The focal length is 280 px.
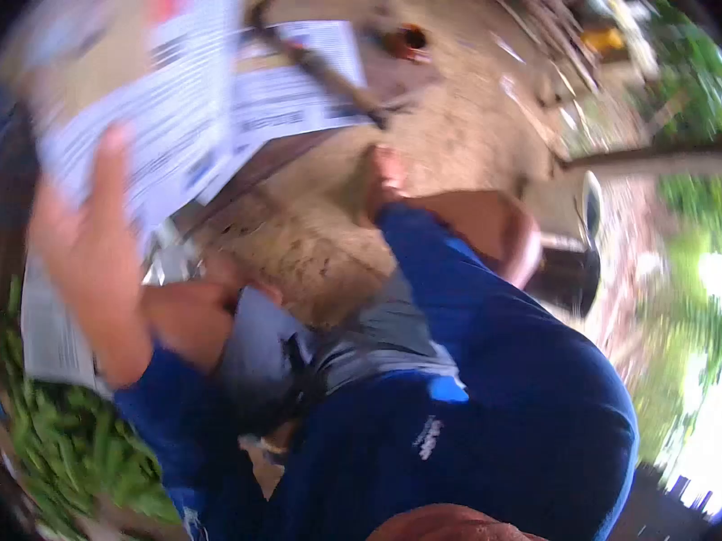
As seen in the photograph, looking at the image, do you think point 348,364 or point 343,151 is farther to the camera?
point 343,151

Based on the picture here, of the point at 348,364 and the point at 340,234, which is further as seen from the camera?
the point at 340,234

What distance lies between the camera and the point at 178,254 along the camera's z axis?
0.542 meters

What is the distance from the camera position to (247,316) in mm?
358

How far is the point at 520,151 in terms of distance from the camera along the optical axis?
102.0 centimetres

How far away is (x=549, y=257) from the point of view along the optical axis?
2.897 feet

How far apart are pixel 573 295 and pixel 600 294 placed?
1446mm

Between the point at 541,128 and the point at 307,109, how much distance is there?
52.63 inches

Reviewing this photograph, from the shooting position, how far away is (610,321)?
1.960 meters

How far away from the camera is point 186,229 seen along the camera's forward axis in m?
0.408

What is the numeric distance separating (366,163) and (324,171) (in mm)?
125

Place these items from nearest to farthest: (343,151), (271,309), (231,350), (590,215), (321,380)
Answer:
1. (231,350)
2. (321,380)
3. (271,309)
4. (343,151)
5. (590,215)

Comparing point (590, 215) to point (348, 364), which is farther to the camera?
point (590, 215)

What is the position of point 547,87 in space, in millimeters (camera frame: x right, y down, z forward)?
(1118, -1126, 1118)

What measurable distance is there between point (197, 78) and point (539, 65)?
6.396 ft

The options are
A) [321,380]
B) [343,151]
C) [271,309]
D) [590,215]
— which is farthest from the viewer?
[590,215]

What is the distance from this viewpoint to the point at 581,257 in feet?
2.560

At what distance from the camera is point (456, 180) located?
2.815 ft

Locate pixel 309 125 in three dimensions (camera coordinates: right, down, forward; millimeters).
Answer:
(-92, -259, 442)

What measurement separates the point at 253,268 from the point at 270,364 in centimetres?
36.7

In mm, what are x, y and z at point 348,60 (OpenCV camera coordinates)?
(-27, -414, 430)

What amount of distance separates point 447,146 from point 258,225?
64.2 cm

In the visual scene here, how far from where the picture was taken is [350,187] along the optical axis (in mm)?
726
